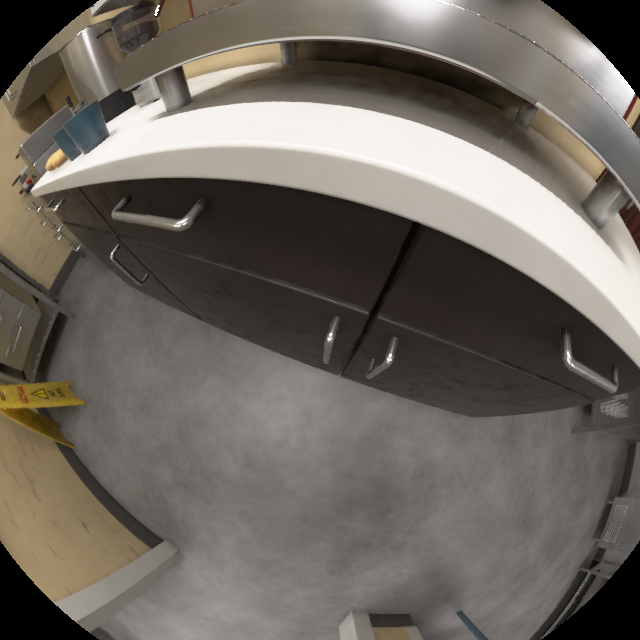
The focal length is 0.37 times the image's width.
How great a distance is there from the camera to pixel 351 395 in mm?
939

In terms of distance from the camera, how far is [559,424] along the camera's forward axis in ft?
2.647

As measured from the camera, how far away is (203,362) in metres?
0.984

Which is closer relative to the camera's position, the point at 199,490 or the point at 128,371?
the point at 199,490

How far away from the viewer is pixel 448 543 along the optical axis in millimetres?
634

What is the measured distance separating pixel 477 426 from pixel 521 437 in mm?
358

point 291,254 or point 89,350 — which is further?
point 89,350

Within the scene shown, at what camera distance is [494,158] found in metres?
0.133

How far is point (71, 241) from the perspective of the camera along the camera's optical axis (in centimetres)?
81.3

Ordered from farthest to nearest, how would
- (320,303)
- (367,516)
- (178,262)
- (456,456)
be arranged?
(456,456) → (367,516) → (178,262) → (320,303)

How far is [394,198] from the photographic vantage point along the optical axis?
13.2cm

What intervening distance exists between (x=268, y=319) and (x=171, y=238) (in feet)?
0.907

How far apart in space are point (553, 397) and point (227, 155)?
68.8 centimetres

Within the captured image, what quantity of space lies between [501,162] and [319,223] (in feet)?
0.616

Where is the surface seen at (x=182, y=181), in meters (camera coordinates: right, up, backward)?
(-0.153, 0.154, -0.197)

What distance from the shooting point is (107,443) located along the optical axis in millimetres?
785

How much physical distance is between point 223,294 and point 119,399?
3.535ft

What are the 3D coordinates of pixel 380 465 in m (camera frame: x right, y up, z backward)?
(0.252, -0.605, -0.823)

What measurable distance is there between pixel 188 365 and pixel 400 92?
119.3 cm

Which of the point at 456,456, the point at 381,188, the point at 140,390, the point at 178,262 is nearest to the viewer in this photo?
the point at 381,188

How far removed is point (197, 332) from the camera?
3.407 ft

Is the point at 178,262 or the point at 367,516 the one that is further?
the point at 367,516

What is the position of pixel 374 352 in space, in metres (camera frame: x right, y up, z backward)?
(0.110, -0.066, -0.463)
